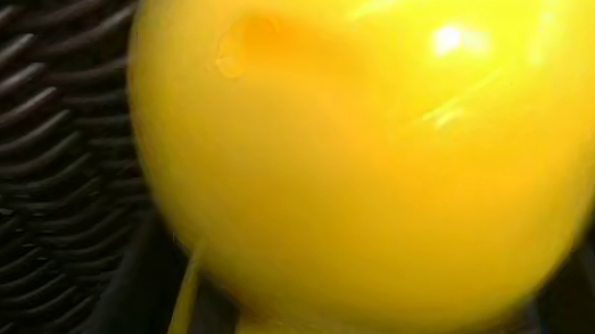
Q: distance between the point at column 40, row 68 and the point at column 14, row 214 (cm)? Format: JSON

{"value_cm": 3.8}

Let me know whether the point at column 1, row 290 is farther from the camera than 6.9cm. Format: JSON

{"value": true}

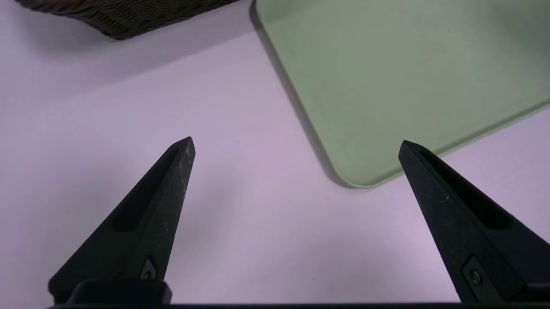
Q: distance between the point at column 353, row 26 and the point at column 83, row 189 (cm)? Format: JSON

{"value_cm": 35.6}

Let me know whether the point at column 353, row 26 is farther from the camera than 20cm. Format: JSON

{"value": true}

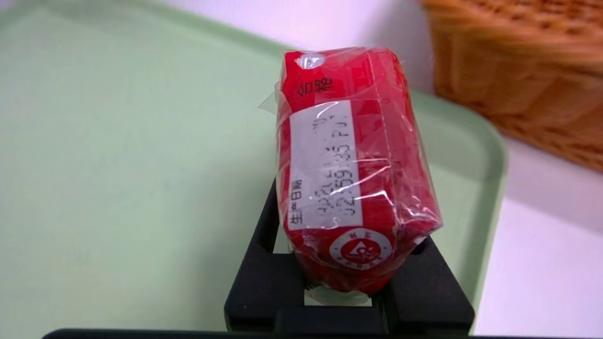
Q: distance between the point at column 444, row 192 and the point at column 333, row 96 (cm)? Format: JSON

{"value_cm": 13.3}

Let me know whether the point at column 198, row 48 is farther from the camera than 50cm. Format: JSON

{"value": false}

